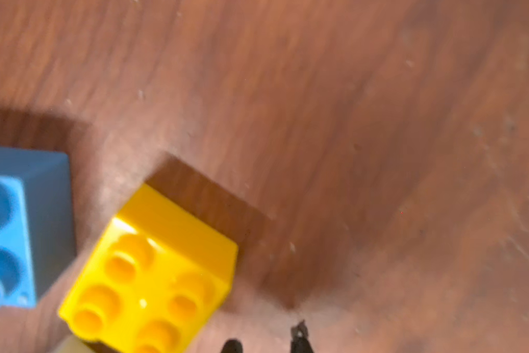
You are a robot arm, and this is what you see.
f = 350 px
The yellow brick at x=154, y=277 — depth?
approximately 7.9 centimetres
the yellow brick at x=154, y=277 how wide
approximately 3.0 centimetres
